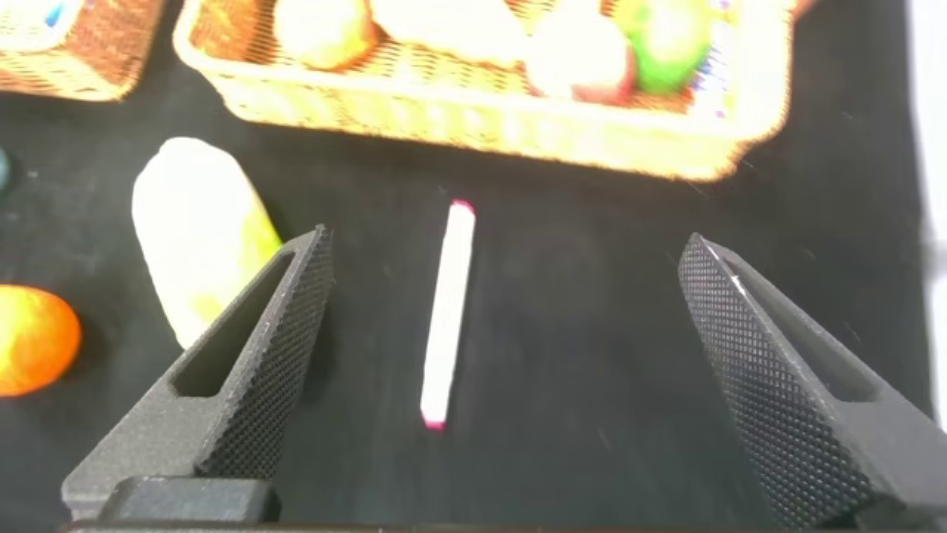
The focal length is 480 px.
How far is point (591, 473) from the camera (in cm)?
30.6
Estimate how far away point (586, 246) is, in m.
0.34
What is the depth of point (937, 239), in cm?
33.4
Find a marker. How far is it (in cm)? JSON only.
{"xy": [449, 310], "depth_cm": 33.5}
